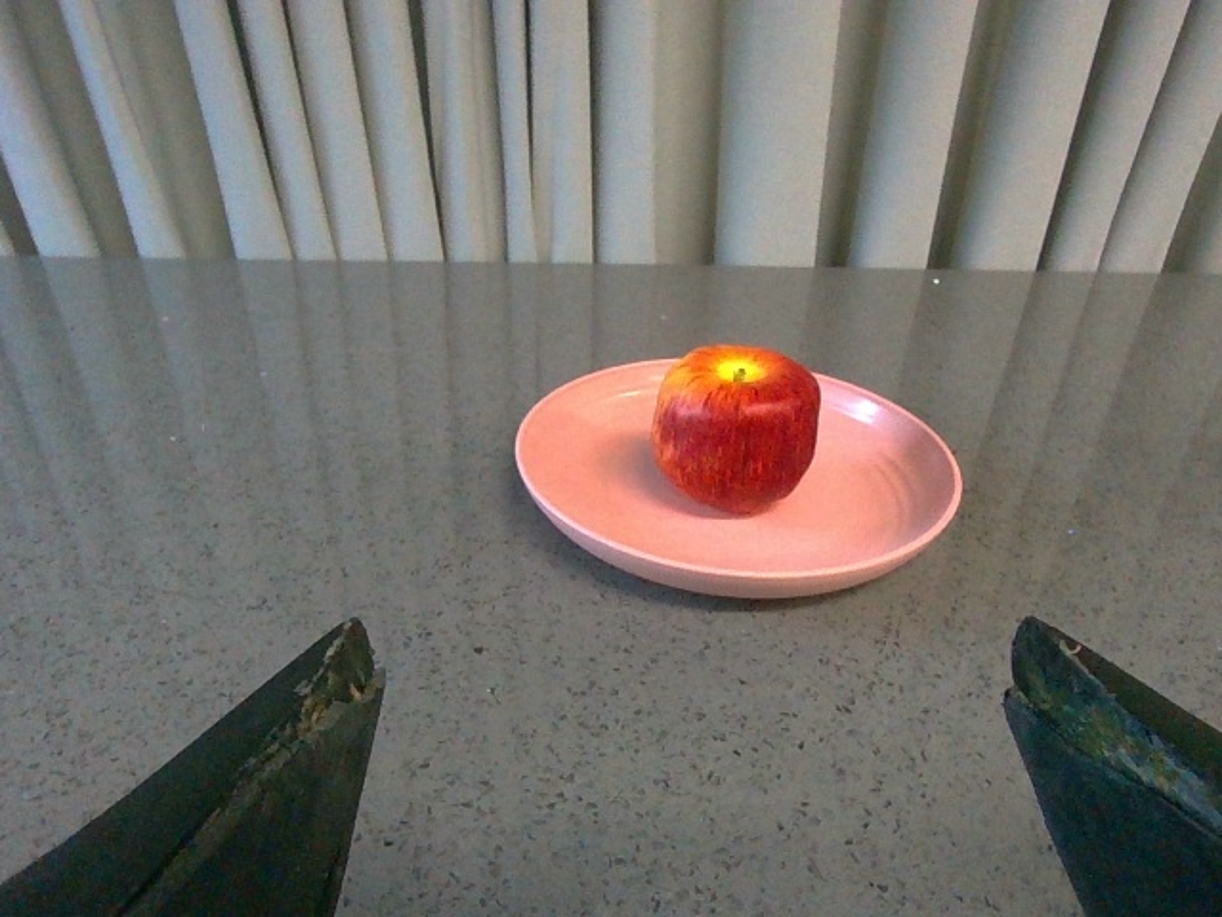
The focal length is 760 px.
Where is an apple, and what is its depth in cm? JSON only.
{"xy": [736, 415], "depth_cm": 29.8}
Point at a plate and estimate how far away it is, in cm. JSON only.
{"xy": [881, 491], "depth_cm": 35.0}
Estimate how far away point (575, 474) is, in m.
0.36
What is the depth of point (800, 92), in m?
0.64
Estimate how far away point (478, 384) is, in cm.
47.2
